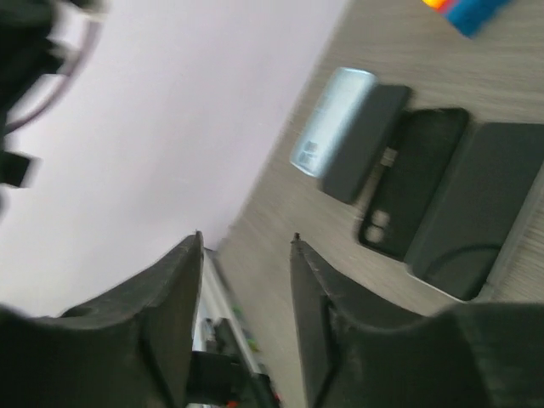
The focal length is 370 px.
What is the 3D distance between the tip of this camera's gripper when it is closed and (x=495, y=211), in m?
0.23

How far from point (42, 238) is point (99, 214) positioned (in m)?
0.11

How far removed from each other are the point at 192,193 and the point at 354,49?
380 millimetres

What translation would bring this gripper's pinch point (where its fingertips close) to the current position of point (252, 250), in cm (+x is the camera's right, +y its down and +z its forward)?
(-2.1, 5.7, 43.8)

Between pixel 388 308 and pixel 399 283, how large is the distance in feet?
0.92

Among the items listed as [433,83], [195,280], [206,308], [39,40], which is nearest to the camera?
[195,280]

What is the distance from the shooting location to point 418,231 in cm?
33.7

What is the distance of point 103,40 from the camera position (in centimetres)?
55.7

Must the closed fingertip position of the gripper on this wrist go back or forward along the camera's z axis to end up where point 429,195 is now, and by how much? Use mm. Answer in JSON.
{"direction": "forward", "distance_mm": 191}

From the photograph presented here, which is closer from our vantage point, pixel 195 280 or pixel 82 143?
pixel 195 280

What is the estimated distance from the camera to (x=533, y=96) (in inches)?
11.74

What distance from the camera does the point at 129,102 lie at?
1.980 feet

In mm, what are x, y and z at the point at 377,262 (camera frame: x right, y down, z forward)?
(105, 58, 371)

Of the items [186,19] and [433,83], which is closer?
[433,83]

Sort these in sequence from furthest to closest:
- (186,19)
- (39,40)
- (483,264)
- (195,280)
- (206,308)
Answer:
(206,308) → (186,19) → (483,264) → (39,40) → (195,280)

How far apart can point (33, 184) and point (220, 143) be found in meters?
0.33

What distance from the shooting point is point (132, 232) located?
69.1 centimetres

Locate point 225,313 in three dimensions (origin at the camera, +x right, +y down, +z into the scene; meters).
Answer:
(-0.075, 0.175, 0.584)

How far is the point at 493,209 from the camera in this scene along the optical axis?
11.32 inches

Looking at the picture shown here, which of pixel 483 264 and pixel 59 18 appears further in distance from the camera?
pixel 483 264

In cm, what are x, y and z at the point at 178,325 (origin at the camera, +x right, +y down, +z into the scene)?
(-2.4, 3.2, 9.4)

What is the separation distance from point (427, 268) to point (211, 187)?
1.578 feet

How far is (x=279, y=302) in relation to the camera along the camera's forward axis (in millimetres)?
483

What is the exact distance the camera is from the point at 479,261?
28.0 cm

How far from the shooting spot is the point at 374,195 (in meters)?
0.40

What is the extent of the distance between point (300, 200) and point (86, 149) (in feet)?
1.23

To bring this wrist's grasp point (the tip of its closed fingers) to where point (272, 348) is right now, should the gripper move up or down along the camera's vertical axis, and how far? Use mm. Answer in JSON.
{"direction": "down", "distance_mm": 164}
